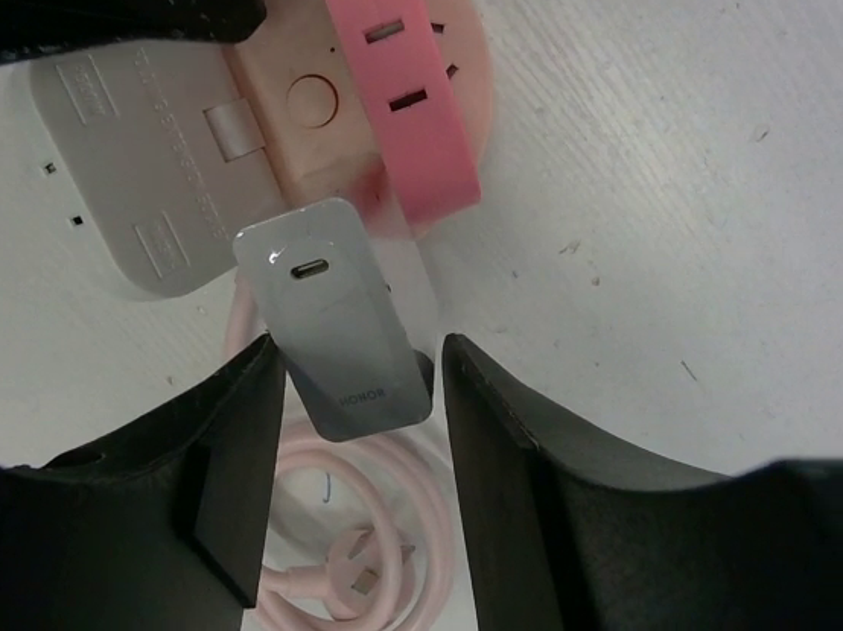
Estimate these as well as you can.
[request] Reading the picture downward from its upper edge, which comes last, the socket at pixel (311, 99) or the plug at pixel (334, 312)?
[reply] The plug.
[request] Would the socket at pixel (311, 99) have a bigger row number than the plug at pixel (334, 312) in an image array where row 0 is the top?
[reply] No.
